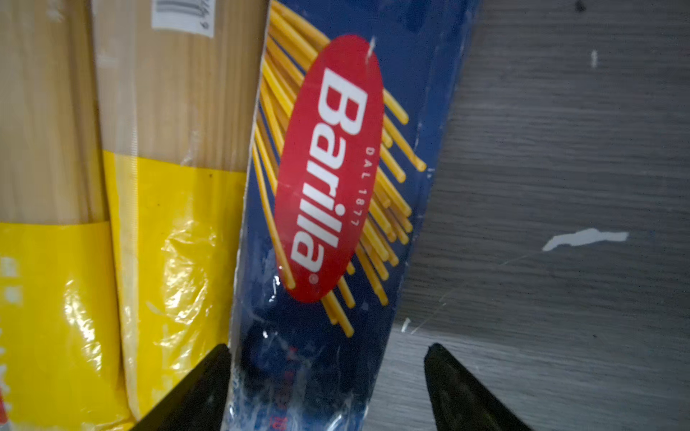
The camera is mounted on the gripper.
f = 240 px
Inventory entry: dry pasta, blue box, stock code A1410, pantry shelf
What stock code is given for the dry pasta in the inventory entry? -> A1410
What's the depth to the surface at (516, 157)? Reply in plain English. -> Close to 10.9 cm.
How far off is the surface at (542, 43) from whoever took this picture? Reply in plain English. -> It's roughly 10.1 cm from the lens.
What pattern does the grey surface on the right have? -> Streaky, like wood grain
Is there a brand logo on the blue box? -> Yes, Barilla
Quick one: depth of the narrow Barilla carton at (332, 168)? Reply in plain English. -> Approximately 8.0 cm.
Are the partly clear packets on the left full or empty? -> Full
